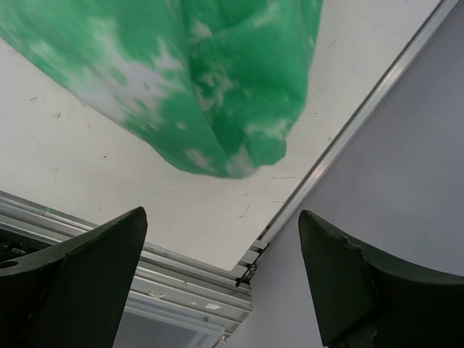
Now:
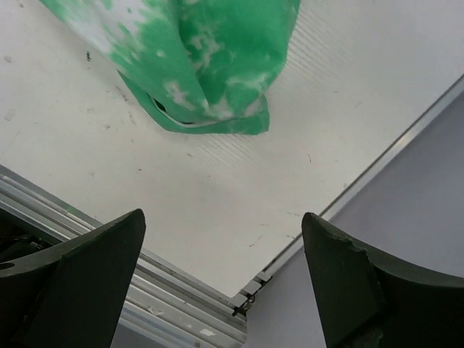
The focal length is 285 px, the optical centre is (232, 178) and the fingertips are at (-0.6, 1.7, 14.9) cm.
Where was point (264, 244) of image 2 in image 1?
[253, 214]
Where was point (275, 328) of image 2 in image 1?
[277, 294]
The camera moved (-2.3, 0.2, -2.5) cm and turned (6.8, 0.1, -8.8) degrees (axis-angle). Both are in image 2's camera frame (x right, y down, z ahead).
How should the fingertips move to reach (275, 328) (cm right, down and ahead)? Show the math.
Match in image 1: (277, 294)
Lens distortion: small
Without the rotation = (277, 294) rotated by (-6.8, -0.1, 8.8) degrees = (257, 341)
Disparity in x = 257 − 275 = -18 px
Pixels from centre = 257 − 232 = 25 px
Depth = (focal length × move right − pixels from centre × move ahead) ÷ disparity = (285 × (-2.3) − 25 × (-2.5)) ÷ (-18) = (-655.5 − (-62.5)) ÷ (-18) = -593 ÷ (-18) = 32.9 cm
Right of the camera = (x − centre x) × depth ÷ focal length = (275 − 232) × 32.9 ÷ 285 = 5.0 cm
Down from the camera = (y − centre y) × depth ÷ focal length = (328 − 178) × 32.9 ÷ 285 = 17.3 cm
From the fingertips = (right, down, depth) − fingertips = (5.0, 17.3, 32.9) − (-0.6, 1.7, 14.9) = (5.6, 15.6, 18.0) cm
Would the fingertips close on that exact spot? no
